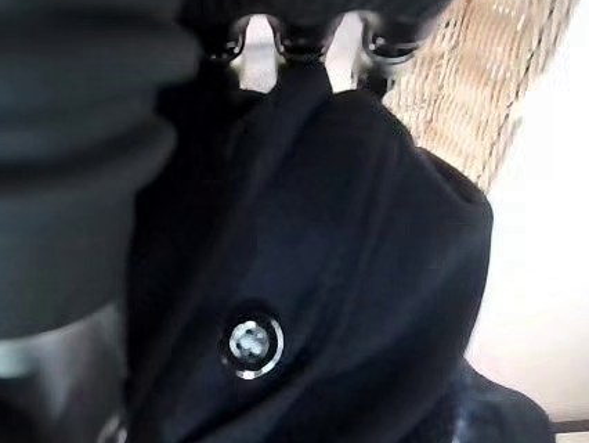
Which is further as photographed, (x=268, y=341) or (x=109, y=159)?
(x=268, y=341)

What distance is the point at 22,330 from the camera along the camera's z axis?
5.8 cm

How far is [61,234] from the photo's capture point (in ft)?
0.17

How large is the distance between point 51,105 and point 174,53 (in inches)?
0.67

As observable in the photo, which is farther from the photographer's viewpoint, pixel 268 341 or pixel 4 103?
pixel 268 341

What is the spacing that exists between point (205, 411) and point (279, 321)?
0.02m

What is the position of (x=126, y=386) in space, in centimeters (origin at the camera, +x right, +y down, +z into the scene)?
(-3.0, 3.0, 7.4)

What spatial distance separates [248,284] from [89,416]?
3.6 centimetres

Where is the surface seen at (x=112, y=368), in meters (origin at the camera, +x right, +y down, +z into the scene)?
(-0.031, 0.025, 0.069)

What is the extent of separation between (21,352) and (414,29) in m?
0.10

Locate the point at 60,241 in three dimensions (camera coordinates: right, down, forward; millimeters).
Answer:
(-30, 2, 54)

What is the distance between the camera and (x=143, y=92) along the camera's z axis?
2.19 inches

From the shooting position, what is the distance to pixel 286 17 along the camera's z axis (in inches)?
3.23

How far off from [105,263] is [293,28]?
8.0 cm

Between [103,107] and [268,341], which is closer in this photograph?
[103,107]

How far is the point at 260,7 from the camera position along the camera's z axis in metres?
0.08

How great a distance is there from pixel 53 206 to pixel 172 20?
1.10 inches

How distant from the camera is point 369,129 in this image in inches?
3.85

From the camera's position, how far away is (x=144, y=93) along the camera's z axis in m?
0.06

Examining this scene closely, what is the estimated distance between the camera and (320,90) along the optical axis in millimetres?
102

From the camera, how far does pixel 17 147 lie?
47 mm
